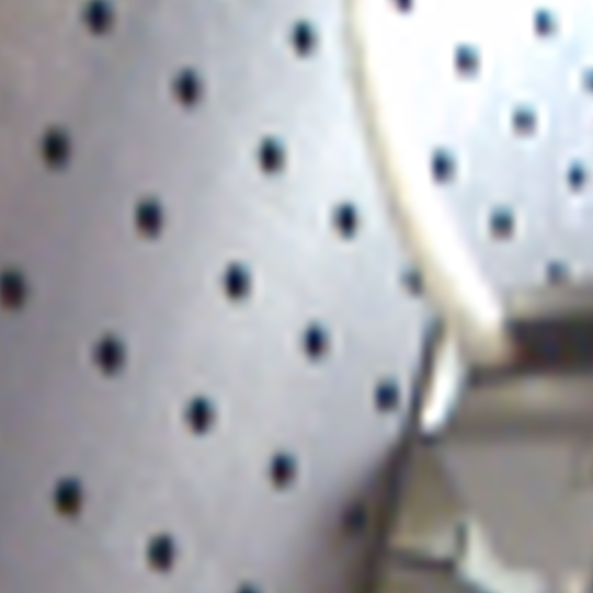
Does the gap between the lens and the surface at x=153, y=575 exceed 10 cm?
Yes
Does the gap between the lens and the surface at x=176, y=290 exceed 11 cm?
Yes
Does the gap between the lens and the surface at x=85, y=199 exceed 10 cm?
Yes
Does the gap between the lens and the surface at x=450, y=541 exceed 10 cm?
Yes
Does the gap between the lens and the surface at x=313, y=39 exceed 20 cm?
Yes
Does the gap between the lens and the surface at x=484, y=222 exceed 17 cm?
Yes
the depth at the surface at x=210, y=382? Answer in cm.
About 26.9 cm.
